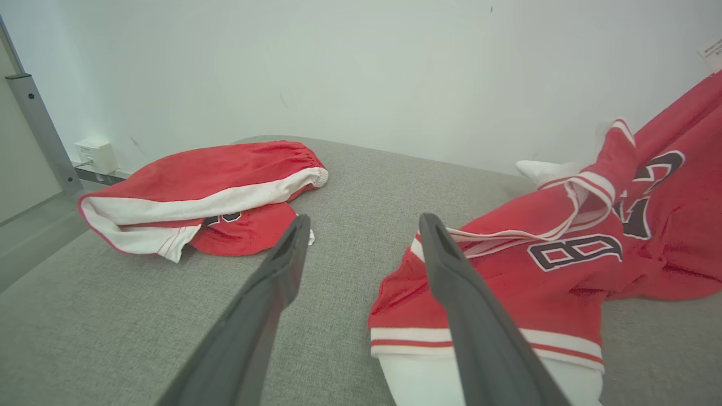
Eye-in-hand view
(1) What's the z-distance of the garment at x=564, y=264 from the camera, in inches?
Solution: About 8.1 in.
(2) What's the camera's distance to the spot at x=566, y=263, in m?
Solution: About 0.206 m.
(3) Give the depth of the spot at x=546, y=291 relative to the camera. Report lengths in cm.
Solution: About 19.9 cm.
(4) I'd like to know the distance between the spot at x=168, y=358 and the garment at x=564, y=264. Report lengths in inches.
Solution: About 11.4 in.
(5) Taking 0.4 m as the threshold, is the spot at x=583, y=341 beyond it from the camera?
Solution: No.
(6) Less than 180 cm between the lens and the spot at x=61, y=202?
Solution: Yes.
